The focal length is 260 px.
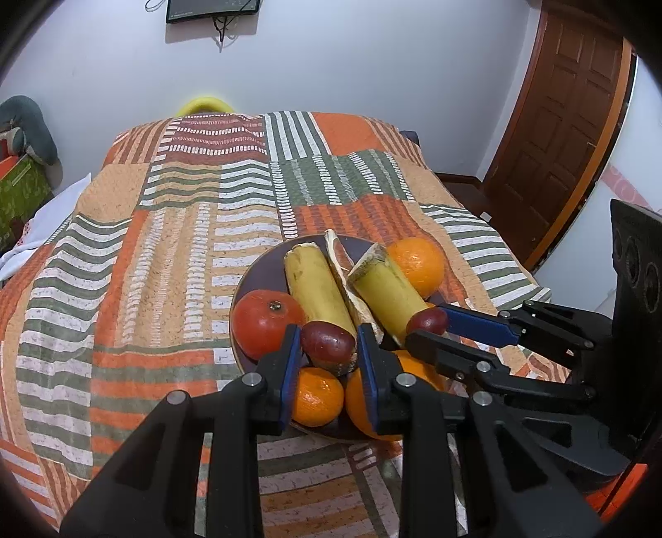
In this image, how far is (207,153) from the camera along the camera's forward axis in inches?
13.82

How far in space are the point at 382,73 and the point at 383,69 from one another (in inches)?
0.86

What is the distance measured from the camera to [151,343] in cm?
15.6

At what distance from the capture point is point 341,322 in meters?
0.170

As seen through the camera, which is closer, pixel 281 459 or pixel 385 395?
pixel 385 395

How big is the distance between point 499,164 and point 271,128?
200.4cm

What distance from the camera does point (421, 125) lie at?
4.566ft

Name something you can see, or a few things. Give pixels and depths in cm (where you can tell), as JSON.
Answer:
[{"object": "tomato", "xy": [267, 323], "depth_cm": 14.3}, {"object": "dark plate", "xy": [260, 272], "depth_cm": 20.7}, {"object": "patchwork bedspread", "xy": [165, 248], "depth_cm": 22.5}, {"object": "red grape", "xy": [326, 339], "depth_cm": 11.0}, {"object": "mandarin", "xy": [316, 397], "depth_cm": 12.9}, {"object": "wooden door", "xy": [555, 137]}]

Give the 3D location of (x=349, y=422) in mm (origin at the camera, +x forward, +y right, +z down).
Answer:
(144, 11, 102)

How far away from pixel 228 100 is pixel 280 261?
44.83 inches

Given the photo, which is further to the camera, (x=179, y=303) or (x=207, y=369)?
(x=179, y=303)

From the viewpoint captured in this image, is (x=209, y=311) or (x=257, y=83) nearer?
(x=209, y=311)

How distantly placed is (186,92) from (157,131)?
2.638 feet

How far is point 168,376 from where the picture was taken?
0.144 meters

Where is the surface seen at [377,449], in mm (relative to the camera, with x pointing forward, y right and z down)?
(143, 31, 129)

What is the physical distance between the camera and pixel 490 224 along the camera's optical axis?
1614 mm

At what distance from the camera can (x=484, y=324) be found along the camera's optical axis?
128 mm

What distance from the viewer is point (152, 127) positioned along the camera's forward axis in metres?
0.337
